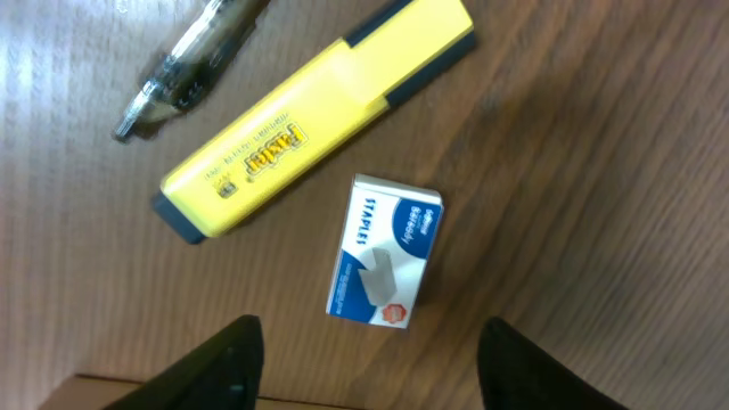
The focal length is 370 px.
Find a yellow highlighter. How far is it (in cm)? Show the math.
Position in the image: (381, 63)
Endpoints: (288, 78), (336, 145)
Size in the image = √((336 − 288)² + (145 − 78)²) = 82 px
Real size ≈ 2.5 cm
Distance = focal length × real size / size in the image = 370 × 2.5 / 82 = 11.3 cm
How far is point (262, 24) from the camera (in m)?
0.116
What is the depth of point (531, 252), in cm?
15.1
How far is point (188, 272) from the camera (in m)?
0.144
